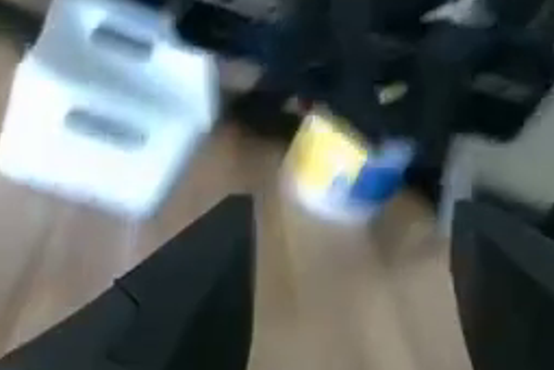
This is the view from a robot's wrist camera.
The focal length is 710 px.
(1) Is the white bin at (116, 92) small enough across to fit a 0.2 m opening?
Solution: Yes
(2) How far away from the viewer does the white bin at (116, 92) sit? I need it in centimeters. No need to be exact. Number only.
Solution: 48
